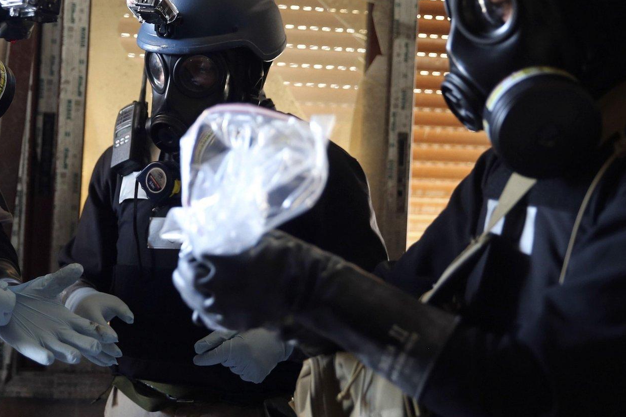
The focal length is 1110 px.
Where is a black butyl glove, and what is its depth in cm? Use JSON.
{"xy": [318, 304], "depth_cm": 113.0}
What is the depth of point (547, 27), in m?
1.203
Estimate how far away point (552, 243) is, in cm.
118.1
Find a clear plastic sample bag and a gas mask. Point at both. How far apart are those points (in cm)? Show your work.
Clear plastic sample bag: at (245, 176), depth ≈ 117.1 cm
Gas mask: at (519, 77), depth ≈ 117.7 cm
Difference across the image ≈ 30.8 cm
Depth difference = 117.7 - 117.1 = 0.6 cm
Total distance = √(difference across the image² + depth difference²) = √(30.8² + 0.6²) = 30.8 cm
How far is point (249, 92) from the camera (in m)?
2.120
